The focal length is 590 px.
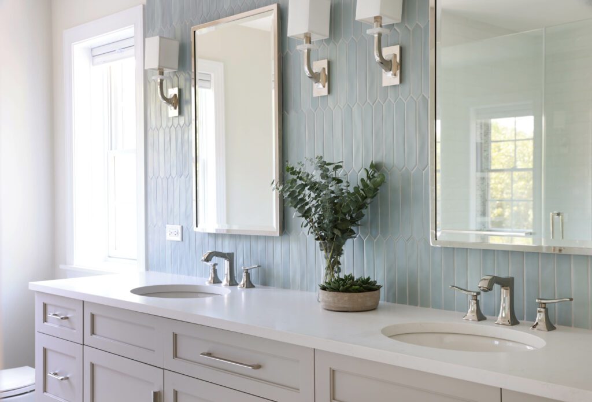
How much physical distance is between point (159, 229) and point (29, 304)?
1169mm

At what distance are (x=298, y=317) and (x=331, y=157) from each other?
2.12ft

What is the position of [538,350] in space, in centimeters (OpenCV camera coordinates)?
(57, 35, 138)

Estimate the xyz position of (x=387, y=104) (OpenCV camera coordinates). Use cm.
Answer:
(31, -32, 199)

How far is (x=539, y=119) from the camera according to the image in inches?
64.7

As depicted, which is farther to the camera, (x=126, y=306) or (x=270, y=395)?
(x=126, y=306)

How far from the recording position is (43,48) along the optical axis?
11.6ft

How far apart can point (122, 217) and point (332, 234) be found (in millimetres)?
1870

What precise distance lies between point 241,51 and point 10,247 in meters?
1.93

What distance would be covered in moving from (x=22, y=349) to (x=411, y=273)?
254 cm

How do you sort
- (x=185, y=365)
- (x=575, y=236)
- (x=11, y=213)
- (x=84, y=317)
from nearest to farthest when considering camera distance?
(x=575, y=236)
(x=185, y=365)
(x=84, y=317)
(x=11, y=213)

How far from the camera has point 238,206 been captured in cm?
247

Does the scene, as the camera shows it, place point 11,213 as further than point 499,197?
Yes

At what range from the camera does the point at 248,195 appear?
2430 mm

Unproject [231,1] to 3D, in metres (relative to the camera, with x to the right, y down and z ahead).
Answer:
(-0.28, -0.86, 2.53)

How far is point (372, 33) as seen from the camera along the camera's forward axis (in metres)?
1.90

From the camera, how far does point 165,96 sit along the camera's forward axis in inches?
110

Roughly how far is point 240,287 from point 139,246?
848 millimetres

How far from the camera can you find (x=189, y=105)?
273 centimetres

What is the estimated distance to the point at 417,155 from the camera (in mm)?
1910

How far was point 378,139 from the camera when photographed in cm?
201

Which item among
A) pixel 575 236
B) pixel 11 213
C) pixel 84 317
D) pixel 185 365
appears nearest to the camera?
pixel 575 236

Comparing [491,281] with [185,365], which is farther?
[185,365]
